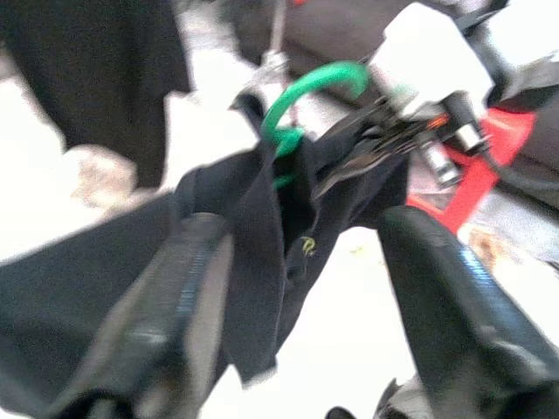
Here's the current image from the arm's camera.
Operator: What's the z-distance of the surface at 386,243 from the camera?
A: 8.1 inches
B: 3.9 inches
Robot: B: 3.9 inches
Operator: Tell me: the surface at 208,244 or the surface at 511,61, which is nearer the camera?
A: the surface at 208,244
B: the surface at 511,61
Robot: A: the surface at 208,244
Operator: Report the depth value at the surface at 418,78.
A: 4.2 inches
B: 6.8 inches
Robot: B: 6.8 inches
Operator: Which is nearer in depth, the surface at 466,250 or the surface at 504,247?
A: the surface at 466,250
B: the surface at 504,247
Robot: A: the surface at 466,250
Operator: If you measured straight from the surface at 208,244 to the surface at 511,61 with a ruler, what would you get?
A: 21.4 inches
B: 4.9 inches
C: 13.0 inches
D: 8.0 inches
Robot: D: 8.0 inches
